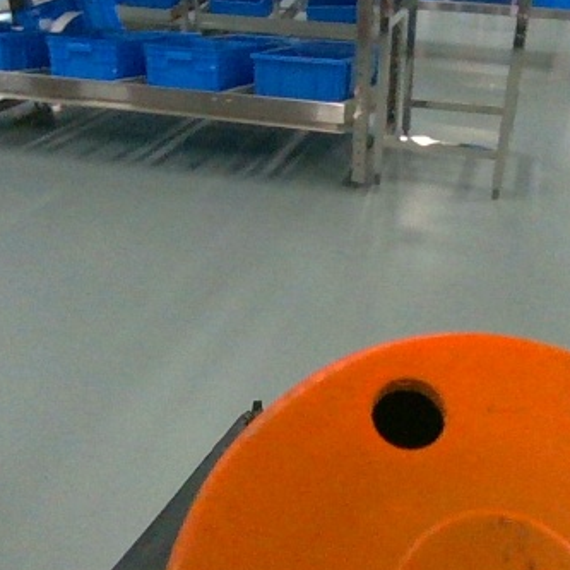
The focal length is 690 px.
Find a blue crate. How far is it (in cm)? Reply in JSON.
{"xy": [314, 71], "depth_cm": 246.5}
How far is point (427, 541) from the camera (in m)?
0.07
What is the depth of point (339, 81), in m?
2.46
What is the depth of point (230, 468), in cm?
7.9
